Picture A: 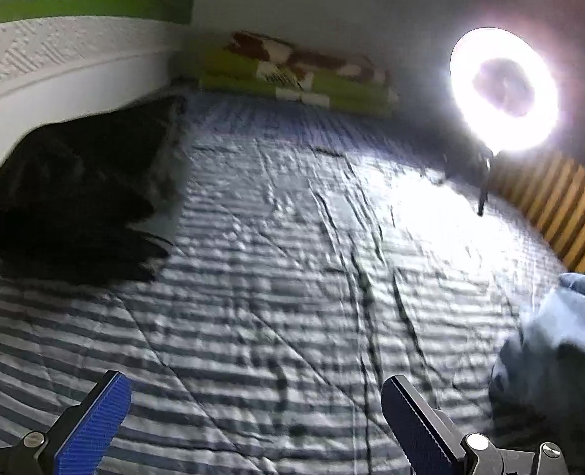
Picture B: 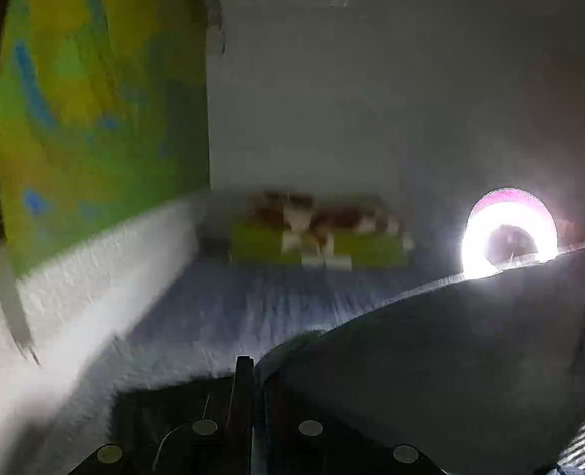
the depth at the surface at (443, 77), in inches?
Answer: 59.8
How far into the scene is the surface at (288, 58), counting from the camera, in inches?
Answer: 62.7
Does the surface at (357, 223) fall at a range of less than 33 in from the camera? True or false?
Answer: False.
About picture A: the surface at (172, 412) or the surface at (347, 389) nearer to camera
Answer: surface at (172, 412)
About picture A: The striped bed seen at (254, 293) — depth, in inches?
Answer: 14.4
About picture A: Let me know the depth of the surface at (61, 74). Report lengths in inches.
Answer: 23.6
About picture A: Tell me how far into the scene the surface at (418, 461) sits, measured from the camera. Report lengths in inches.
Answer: 2.8
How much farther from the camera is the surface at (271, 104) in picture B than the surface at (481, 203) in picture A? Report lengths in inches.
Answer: 36.2
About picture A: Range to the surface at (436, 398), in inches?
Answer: 11.3
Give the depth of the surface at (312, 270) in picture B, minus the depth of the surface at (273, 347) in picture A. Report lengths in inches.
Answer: 48.2
